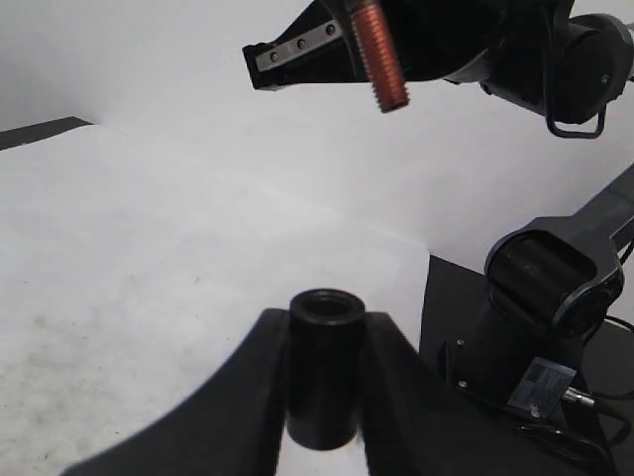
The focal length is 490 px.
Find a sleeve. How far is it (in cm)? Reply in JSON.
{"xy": [322, 382], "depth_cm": 10.6}
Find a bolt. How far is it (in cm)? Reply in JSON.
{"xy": [380, 59], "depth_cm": 12.8}
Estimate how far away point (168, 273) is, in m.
0.520
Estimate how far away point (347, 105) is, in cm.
70.2
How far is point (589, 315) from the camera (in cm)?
41.1
